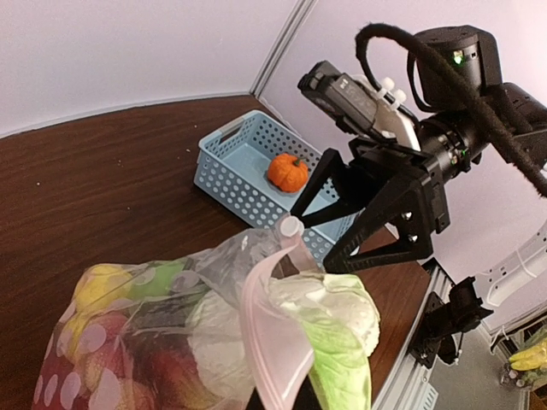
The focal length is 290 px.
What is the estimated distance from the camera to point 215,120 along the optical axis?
621mm

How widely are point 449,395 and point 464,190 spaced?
459 millimetres

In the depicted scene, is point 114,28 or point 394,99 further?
point 114,28

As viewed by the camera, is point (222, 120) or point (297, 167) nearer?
point (297, 167)

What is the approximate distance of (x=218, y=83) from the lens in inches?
27.33

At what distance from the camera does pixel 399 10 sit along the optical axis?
0.524m

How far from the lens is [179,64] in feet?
1.823

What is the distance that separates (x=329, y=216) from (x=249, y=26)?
587mm

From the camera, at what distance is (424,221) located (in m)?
0.172

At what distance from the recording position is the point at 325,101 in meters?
0.172

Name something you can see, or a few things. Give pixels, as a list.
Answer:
- pink zipper [273,332]

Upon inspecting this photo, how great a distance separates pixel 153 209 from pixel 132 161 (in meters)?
0.109

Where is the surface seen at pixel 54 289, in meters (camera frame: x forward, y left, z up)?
(0.262, 0.270, -0.090)

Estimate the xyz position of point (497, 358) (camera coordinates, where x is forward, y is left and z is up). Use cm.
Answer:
(56.9, -60.0, -39.9)

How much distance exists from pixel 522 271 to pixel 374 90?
409 mm

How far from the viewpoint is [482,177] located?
1.806 ft

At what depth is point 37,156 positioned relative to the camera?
0.344 meters

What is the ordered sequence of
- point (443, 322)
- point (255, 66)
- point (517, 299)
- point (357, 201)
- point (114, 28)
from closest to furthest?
point (357, 201) < point (114, 28) < point (443, 322) < point (517, 299) < point (255, 66)
